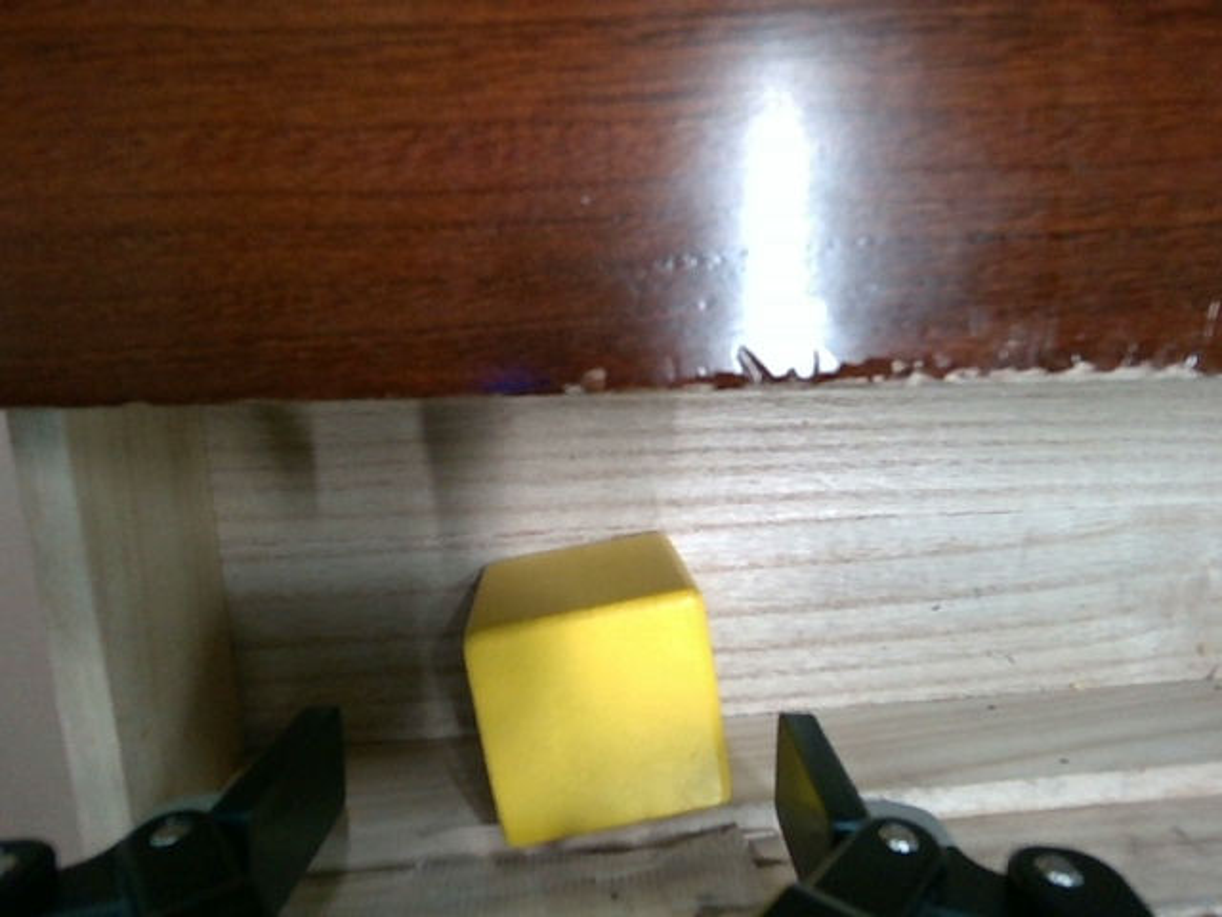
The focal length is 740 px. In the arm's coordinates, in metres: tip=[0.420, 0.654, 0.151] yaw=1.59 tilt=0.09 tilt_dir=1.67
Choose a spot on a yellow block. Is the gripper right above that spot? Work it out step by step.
Yellow block: at (587, 648)
Where the gripper would land: (567, 730)
Gap right in the image: about 0.004 m
Gap up in the image: about 0.023 m
Image right, in the arm's axes = (cos(yaw), sin(yaw)) = (cos(1.59), sin(1.59)) = (-0.019, 1.000)
Image up, in the arm's axes = (-sin(yaw), cos(yaw)) = (-1.000, -0.019)
Move = gap right * image right + gap up * image up = 0.004 * (-0.019, 1.000) + 0.023 * (-1.000, -0.019) = (-0.023, 0.004) m
New position = tip + move = (0.420, 0.654) + (-0.023, 0.004) = (0.397, 0.658) m
Distance to move = sqrt((-0.023)^2 + 0.004^2) = 0.023 m
Lined up (within 0.02 m)? 0.023 >= 0.02, so no
